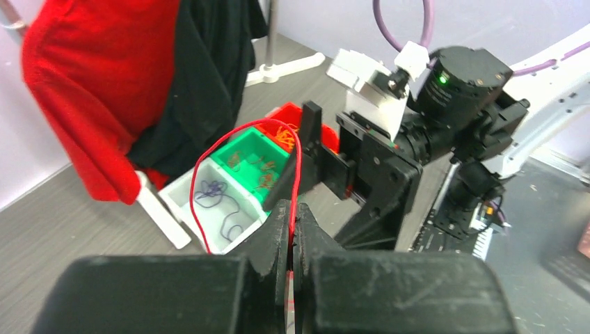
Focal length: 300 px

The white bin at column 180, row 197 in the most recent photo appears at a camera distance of 598 mm.
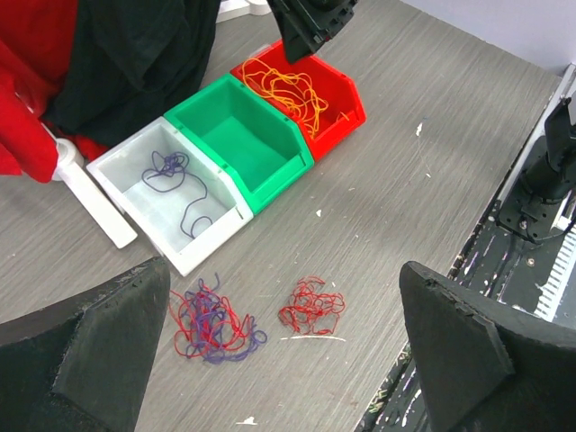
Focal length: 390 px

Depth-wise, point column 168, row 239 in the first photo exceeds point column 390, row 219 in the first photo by 341 mm.
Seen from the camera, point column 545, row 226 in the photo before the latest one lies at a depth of 667 mm.
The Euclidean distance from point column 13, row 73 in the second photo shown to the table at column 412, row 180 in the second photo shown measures 532 mm.
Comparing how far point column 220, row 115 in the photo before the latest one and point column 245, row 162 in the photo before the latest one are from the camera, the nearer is point column 220, row 115 in the photo before the latest one.
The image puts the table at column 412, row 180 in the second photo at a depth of 591 mm.
